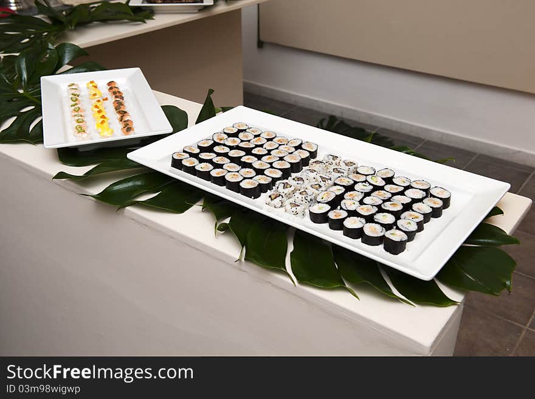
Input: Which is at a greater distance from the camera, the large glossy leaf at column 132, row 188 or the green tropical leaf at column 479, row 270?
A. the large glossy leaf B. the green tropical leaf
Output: A
